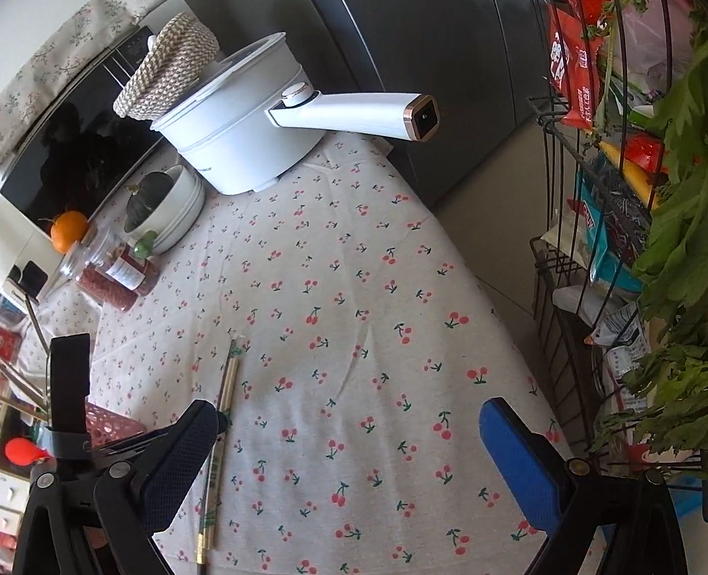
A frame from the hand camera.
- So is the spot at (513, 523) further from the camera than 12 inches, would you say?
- No
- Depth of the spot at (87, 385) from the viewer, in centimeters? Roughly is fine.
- 13 centimeters
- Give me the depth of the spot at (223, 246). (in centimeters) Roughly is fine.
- 40 centimeters
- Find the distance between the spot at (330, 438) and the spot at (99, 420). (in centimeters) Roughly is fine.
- 26 centimeters
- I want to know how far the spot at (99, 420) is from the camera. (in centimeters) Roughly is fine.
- 23 centimeters
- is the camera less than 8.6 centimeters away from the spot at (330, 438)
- No
